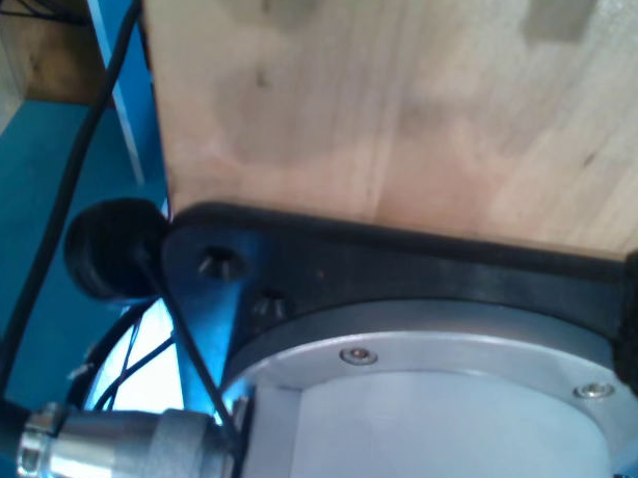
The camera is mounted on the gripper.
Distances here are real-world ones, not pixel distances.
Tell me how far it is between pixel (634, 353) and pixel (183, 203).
9.4 cm.
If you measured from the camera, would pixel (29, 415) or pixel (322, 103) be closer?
Pixel (322, 103).
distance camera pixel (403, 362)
13.6 cm.
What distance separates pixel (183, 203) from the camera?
12.5 cm.
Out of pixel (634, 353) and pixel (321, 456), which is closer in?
Pixel (634, 353).
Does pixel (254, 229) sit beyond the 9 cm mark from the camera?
Yes.
